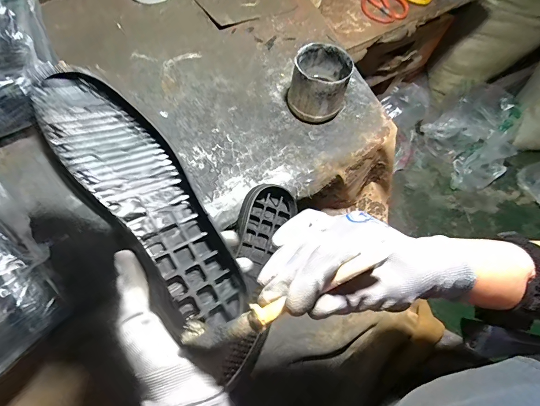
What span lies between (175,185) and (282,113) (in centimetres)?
29.4

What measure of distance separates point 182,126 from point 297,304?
0.401m

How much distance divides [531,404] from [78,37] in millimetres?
794

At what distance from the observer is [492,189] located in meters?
1.194

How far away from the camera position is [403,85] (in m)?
1.137

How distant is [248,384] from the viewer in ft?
1.420

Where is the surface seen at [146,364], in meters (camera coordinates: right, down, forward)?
(-0.093, 0.121, 0.244)

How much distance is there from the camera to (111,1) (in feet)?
2.188

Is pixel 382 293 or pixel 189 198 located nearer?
pixel 382 293

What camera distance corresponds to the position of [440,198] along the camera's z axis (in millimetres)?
1158

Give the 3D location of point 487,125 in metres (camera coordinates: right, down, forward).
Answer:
(0.801, -0.284, 1.191)

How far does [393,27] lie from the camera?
0.764 m

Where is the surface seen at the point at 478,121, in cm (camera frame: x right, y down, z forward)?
(76.9, -29.9, 119.2)

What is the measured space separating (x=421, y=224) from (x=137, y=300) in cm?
112.0

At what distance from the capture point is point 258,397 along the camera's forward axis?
424 millimetres

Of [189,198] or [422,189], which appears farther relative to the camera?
[422,189]

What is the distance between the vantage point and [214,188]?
47.7 centimetres

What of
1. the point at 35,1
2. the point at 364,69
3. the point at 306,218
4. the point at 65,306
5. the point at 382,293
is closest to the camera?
the point at 382,293

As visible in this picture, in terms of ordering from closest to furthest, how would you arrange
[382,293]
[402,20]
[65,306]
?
[382,293], [65,306], [402,20]

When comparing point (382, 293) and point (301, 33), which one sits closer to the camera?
point (382, 293)

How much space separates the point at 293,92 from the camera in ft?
1.715

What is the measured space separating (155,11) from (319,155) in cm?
46.9

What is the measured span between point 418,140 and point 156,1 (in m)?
0.975
